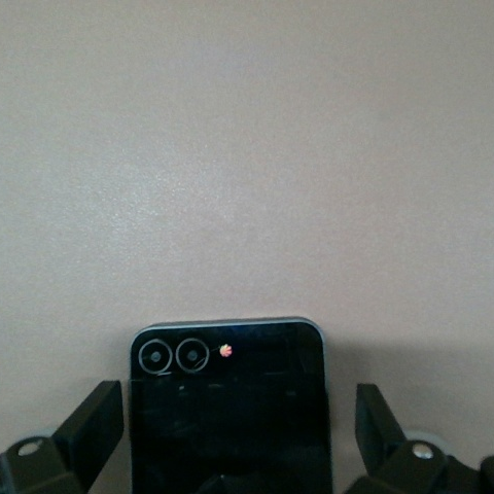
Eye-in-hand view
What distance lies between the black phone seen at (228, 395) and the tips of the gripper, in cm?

Roughly 1.5 cm.

